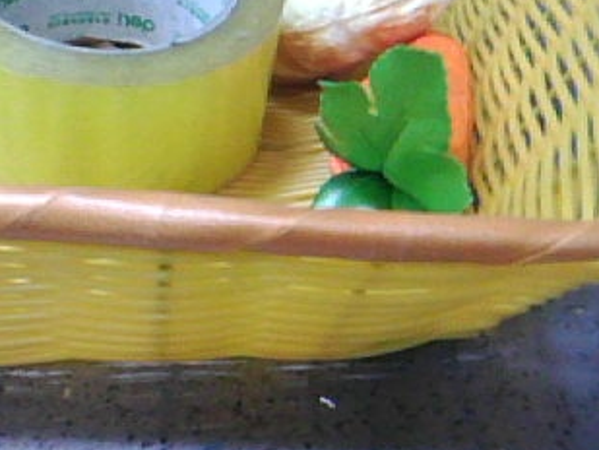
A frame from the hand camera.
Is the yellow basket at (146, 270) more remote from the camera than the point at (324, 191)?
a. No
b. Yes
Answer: a
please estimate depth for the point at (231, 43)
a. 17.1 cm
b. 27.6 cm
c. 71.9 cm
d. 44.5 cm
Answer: b
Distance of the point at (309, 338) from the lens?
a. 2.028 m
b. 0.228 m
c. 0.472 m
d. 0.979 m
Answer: b
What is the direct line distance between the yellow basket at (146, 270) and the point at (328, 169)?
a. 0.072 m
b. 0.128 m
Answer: b
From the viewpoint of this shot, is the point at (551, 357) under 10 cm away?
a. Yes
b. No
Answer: b
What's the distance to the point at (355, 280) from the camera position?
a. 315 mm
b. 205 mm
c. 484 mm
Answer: b
